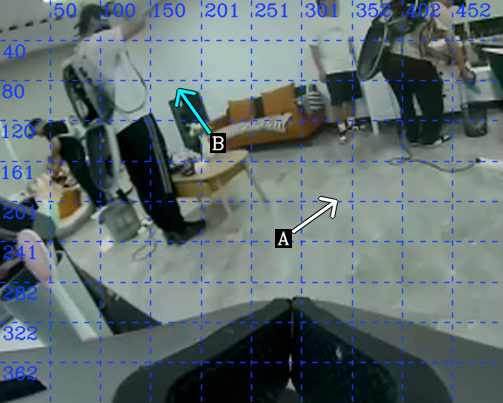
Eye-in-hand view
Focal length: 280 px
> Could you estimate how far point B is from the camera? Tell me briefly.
Estimated at 4.7 meters.
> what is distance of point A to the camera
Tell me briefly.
1.9 meters from the camera.
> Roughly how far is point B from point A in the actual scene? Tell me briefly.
Somewhere around 3.9 meters.
